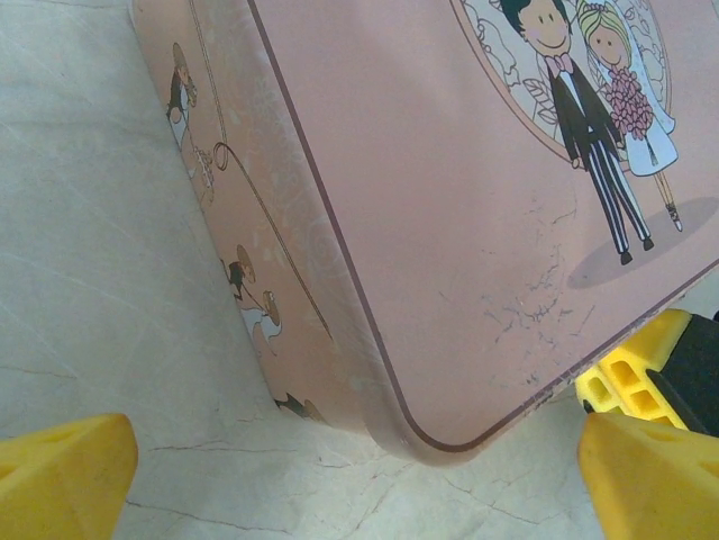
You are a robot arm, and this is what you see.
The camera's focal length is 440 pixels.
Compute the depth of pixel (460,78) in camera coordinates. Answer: About 11.3 cm.
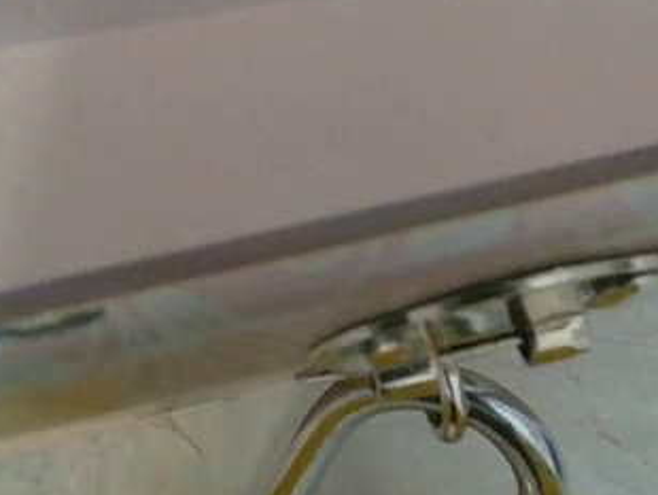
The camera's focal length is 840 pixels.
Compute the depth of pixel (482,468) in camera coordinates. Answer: About 12.1 cm.
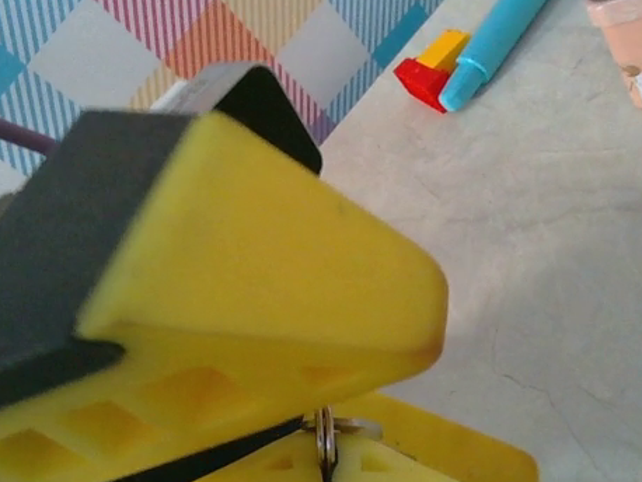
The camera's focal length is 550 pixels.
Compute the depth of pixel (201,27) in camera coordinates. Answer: About 56.3 cm.
